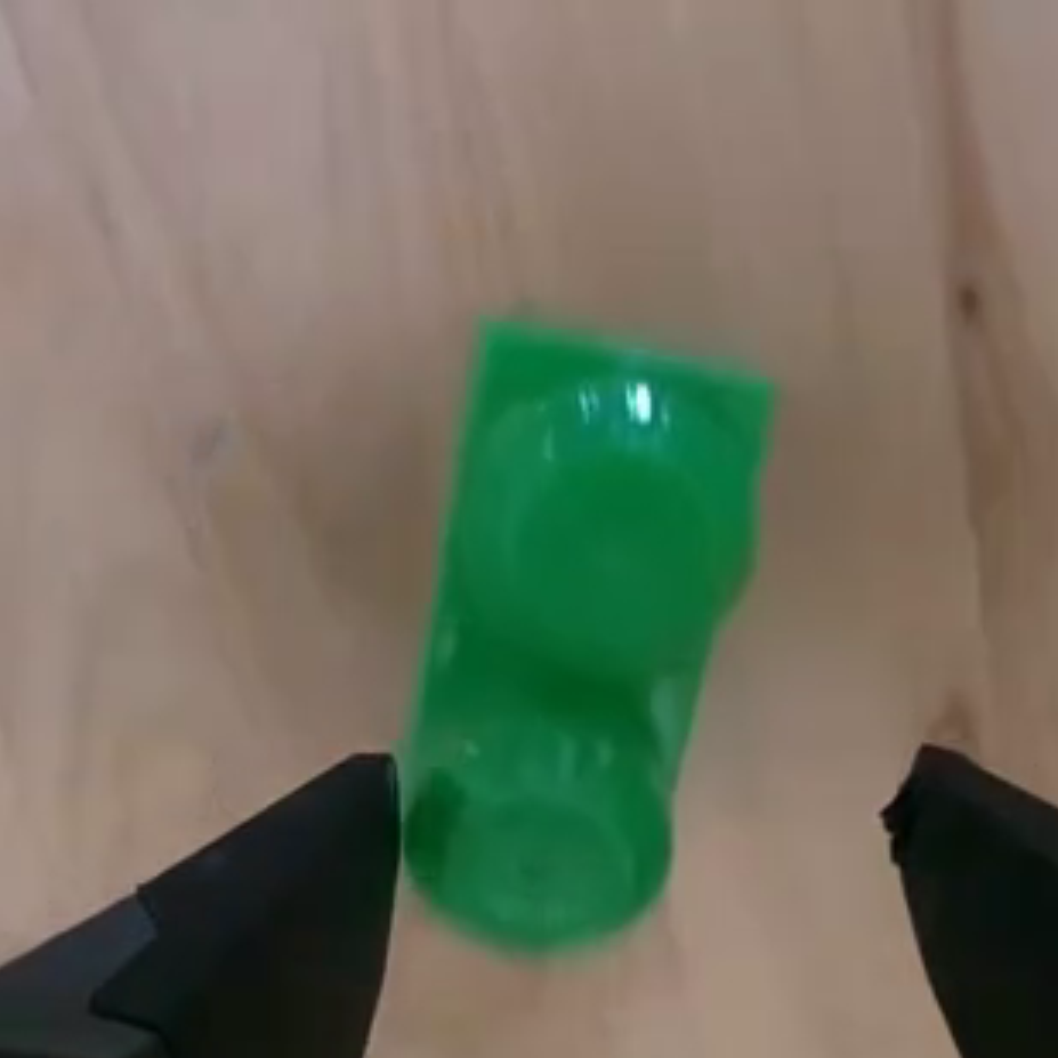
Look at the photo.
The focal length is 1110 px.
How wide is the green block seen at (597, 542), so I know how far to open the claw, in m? 0.029
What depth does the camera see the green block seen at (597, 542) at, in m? 0.104
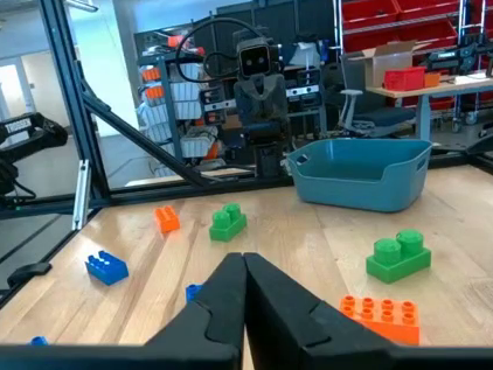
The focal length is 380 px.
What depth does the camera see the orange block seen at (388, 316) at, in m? 0.316
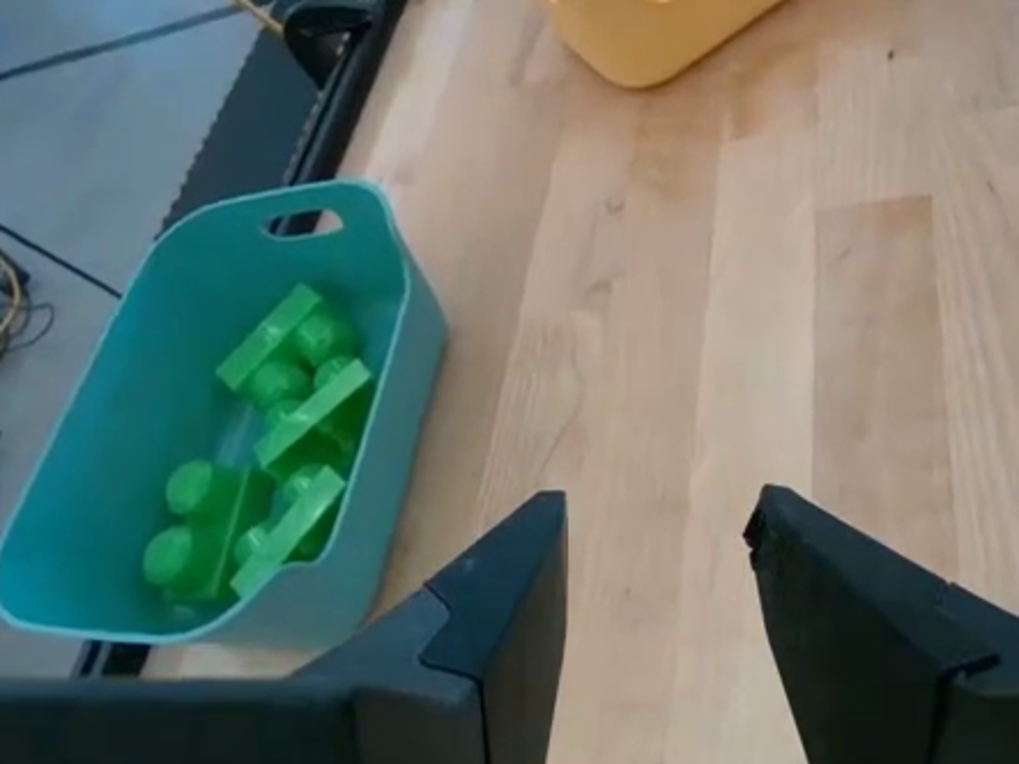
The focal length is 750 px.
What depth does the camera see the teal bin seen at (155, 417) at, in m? 0.351
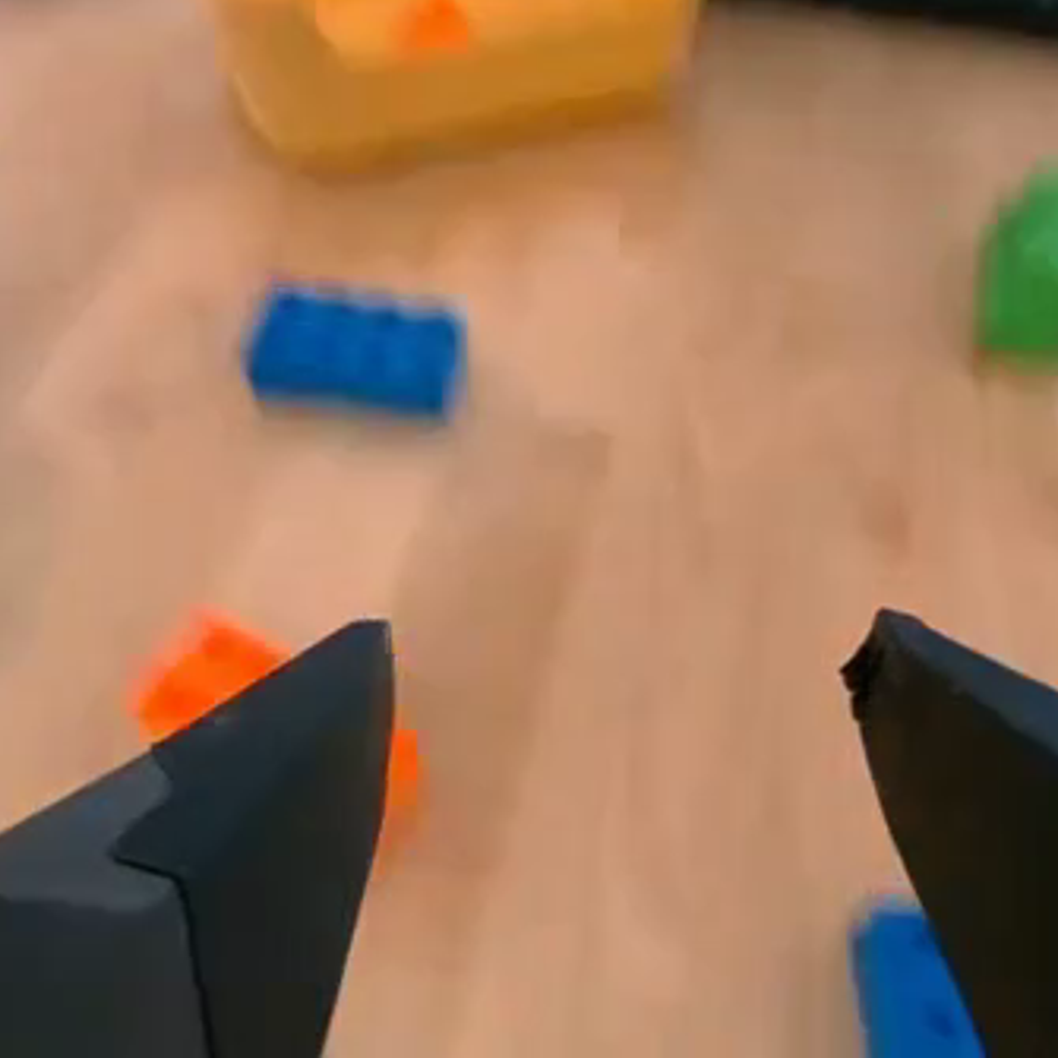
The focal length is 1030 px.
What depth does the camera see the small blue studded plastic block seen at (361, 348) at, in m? 0.314
